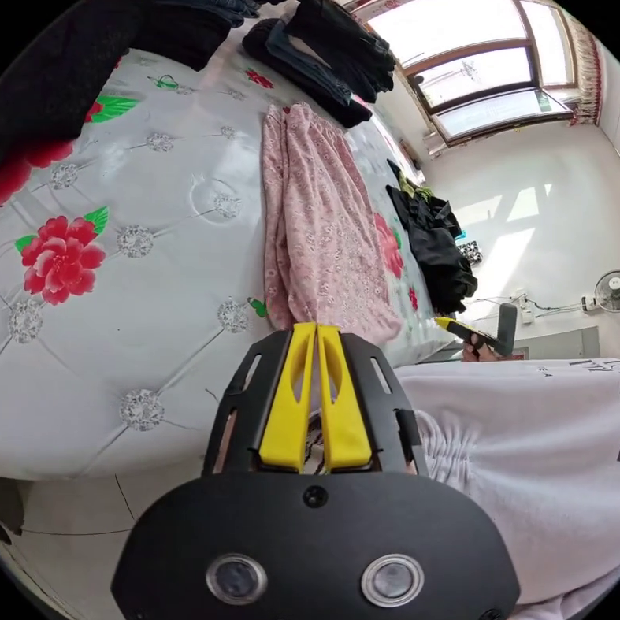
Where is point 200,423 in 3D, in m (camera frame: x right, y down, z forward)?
(-0.109, 0.109, 0.185)

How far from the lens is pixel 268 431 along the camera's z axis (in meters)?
0.066

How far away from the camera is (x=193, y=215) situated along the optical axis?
237 mm

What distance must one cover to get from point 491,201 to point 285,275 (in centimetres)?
252.5

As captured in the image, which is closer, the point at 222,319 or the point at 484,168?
the point at 222,319

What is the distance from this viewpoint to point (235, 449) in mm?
59

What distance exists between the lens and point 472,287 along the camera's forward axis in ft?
2.951

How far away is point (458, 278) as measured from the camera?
85.6 centimetres

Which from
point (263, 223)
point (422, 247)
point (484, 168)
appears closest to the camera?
point (263, 223)

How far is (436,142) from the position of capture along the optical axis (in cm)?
173.7

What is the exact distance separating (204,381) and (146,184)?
0.772 ft

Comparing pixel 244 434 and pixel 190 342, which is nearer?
pixel 244 434

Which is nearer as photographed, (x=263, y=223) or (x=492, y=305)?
(x=263, y=223)

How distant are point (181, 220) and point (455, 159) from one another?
111.37 inches

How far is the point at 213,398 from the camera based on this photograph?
0.202 m

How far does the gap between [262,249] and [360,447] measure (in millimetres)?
288

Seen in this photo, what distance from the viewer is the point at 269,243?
12.21 inches

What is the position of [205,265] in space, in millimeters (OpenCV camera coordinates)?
(-119, -51, 235)

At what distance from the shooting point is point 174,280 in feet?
0.676

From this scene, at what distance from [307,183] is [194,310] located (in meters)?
0.262

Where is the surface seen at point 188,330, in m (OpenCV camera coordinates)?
(-0.122, 0.019, 0.204)

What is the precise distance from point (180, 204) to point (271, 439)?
0.909 ft

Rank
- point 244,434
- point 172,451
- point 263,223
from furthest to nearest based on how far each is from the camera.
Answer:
1. point 263,223
2. point 172,451
3. point 244,434
